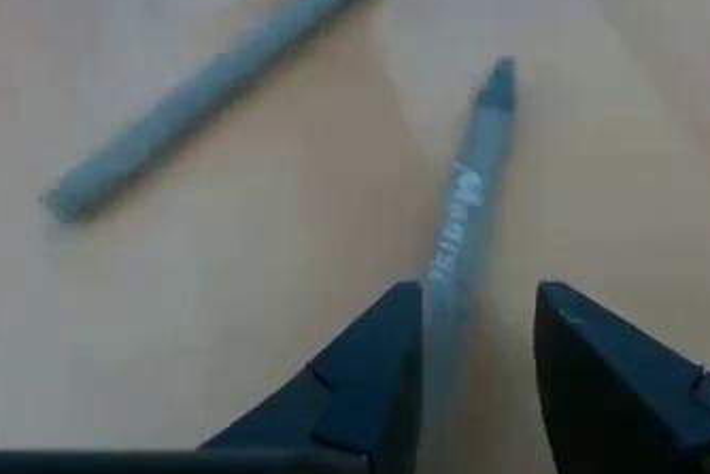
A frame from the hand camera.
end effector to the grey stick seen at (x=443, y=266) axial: 0.7 cm
